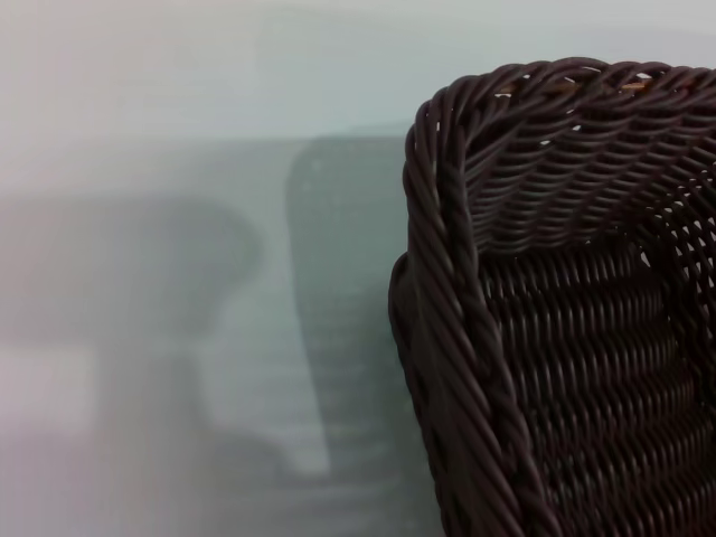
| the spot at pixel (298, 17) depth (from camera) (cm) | 32.1 |
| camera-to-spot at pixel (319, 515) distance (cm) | 24.8 |
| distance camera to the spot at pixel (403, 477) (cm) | 26.4 |
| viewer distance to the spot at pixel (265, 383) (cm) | 25.8 |
